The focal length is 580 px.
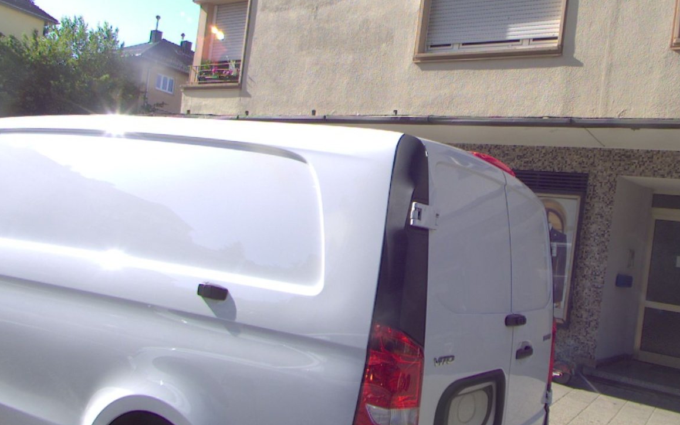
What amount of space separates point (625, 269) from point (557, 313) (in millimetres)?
5604

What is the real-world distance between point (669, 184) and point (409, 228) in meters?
6.67

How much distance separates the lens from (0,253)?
2874 mm

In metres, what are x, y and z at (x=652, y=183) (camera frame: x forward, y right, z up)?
(7.16, 4.07, 0.37)

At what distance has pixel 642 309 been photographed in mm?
7839

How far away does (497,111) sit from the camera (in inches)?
319

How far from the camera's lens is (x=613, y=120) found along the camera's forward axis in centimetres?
713

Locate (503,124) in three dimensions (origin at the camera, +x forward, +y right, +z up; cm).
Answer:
(683, 197, 102)

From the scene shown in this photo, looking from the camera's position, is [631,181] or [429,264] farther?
[631,181]

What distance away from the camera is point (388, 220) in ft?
5.67

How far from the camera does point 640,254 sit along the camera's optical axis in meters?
7.79

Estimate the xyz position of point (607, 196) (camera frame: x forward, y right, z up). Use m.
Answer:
(7.04, 3.40, 0.20)

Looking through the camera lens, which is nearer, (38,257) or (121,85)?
(38,257)

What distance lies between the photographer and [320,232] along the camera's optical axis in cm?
194

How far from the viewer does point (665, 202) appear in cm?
779

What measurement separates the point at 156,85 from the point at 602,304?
46.2m

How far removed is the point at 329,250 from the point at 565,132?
5.53m

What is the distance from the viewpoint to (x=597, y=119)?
20.2ft

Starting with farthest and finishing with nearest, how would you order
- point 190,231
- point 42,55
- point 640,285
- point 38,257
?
1. point 42,55
2. point 640,285
3. point 38,257
4. point 190,231

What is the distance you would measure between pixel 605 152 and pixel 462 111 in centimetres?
218

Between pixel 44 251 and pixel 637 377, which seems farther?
pixel 637 377

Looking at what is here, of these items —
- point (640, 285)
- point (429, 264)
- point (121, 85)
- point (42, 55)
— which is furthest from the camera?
point (121, 85)

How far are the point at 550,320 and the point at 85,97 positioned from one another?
116 ft
